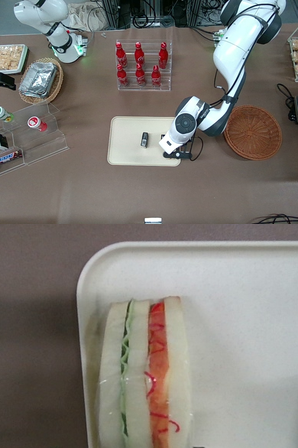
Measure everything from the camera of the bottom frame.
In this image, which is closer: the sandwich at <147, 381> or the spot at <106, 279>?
the sandwich at <147, 381>

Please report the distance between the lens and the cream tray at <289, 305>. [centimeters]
20.5 cm

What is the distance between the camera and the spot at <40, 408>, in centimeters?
22.3 cm

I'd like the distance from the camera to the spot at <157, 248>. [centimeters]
19.9 cm

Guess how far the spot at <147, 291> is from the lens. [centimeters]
20.5 cm

